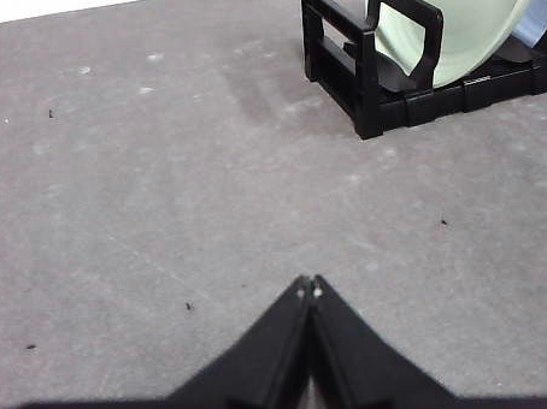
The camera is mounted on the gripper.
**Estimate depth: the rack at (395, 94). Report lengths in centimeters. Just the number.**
38

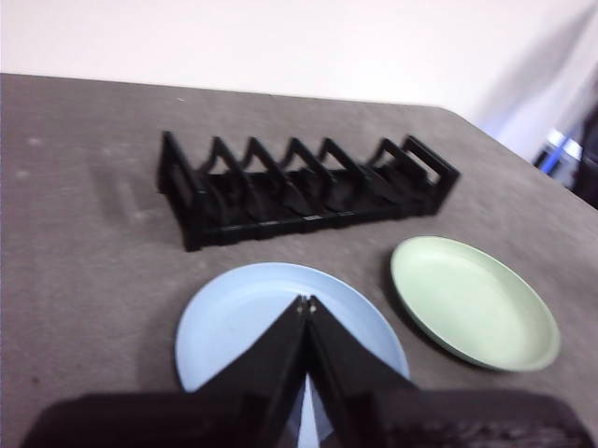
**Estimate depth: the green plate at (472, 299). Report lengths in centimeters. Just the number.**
52

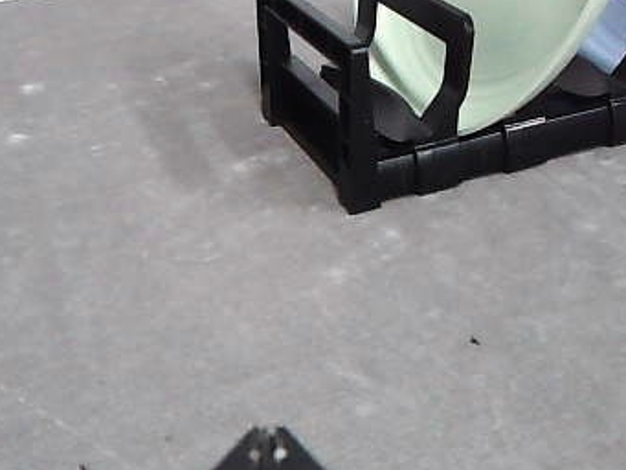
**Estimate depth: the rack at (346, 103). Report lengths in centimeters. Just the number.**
37

